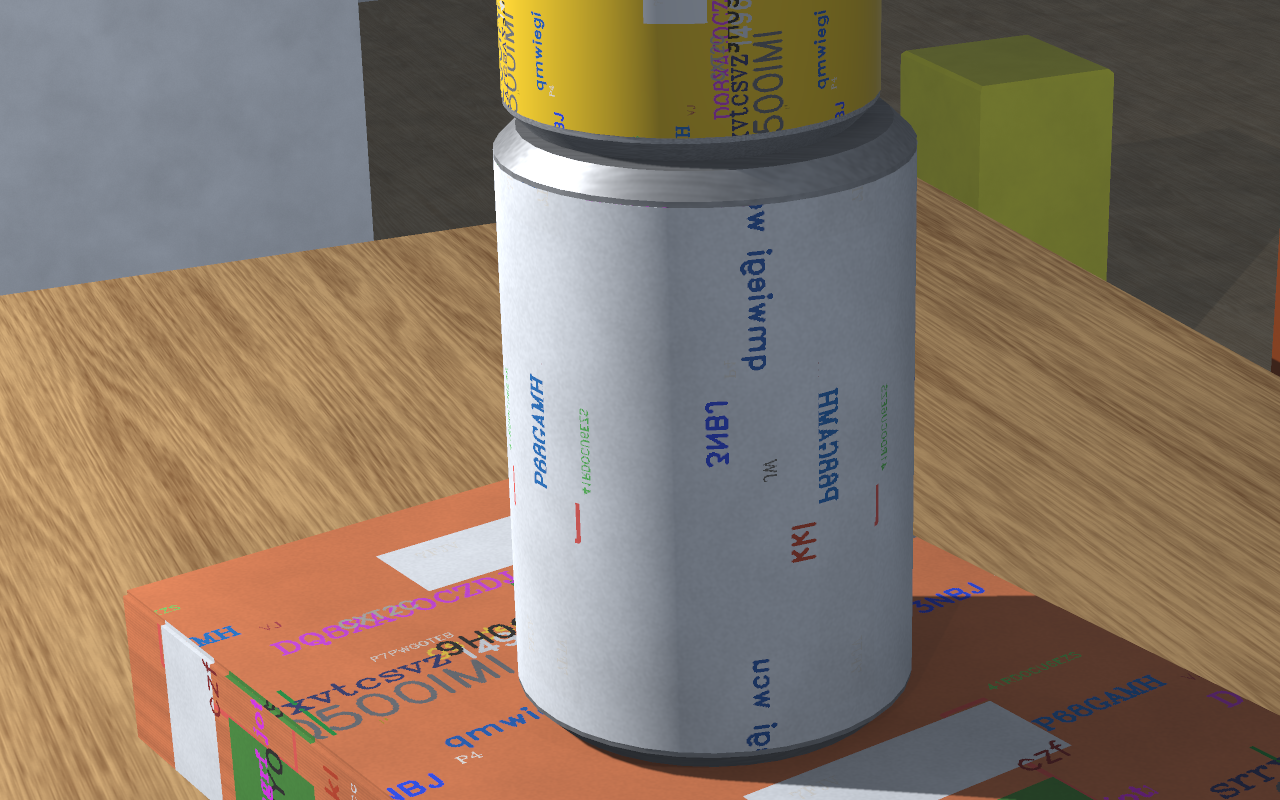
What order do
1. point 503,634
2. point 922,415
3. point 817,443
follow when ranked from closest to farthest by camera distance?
point 817,443 → point 503,634 → point 922,415

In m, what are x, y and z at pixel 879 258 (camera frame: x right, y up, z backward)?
(0.040, 0.024, -0.455)

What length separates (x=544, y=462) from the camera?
18.47 inches

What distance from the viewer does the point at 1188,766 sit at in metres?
0.475

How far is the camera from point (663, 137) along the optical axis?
1.442 ft

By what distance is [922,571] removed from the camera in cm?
55.3

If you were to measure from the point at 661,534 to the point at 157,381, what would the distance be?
33.5 centimetres

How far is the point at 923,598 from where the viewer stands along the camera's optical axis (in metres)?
0.541

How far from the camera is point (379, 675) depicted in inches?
20.32

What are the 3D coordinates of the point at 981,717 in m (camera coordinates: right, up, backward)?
(0.062, -0.058, -0.494)

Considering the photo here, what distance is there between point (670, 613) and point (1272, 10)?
13.675 ft

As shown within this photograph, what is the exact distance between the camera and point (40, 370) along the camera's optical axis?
2.540ft

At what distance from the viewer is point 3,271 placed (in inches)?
79.21

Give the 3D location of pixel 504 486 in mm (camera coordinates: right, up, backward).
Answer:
(-30, -19, -600)

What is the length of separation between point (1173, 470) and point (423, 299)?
0.249 meters

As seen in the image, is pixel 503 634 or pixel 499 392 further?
pixel 499 392

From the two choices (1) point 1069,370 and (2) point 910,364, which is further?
(1) point 1069,370

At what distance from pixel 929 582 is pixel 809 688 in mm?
81

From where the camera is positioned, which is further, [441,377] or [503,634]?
[441,377]

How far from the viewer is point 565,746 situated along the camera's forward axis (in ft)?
1.601

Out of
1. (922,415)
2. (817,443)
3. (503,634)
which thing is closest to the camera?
(817,443)

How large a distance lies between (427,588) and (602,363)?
0.115m

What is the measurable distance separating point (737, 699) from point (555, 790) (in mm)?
36
